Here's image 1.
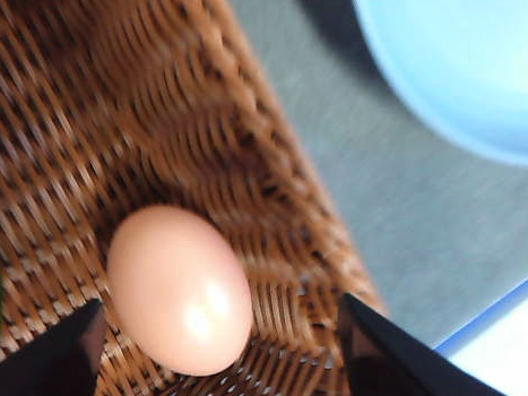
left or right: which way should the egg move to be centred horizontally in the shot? Right
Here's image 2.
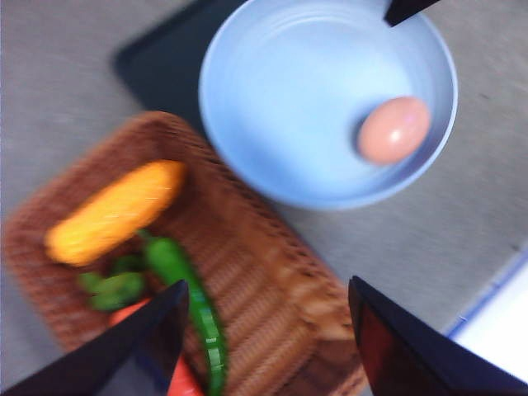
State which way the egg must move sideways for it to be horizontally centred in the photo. Left
